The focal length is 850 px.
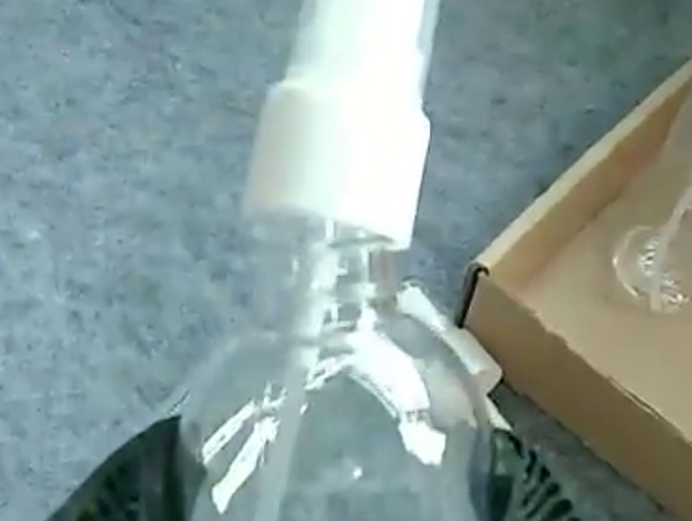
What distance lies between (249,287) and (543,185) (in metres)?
0.119

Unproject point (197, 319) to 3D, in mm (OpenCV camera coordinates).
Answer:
(-48, 19, 276)

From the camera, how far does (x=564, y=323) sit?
11.12 inches

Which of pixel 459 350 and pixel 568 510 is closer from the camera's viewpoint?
pixel 568 510

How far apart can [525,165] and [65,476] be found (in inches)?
7.77

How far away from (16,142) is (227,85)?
0.269 ft

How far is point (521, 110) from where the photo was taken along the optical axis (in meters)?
0.344

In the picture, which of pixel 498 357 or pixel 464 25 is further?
pixel 464 25

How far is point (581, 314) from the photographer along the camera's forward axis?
28.5cm

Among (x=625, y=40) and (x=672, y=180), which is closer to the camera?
(x=672, y=180)

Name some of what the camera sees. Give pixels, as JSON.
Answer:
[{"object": "clear bottle", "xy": [323, 512]}]

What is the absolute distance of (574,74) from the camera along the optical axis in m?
0.359

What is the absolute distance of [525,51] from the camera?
0.367 meters

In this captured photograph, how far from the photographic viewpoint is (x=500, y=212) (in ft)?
1.024

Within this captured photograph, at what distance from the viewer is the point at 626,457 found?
244 millimetres

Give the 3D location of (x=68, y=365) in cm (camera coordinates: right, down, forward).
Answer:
(-8.5, 3.2, 26.3)

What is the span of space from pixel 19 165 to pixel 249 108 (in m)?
0.087

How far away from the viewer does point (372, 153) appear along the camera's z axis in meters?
0.102
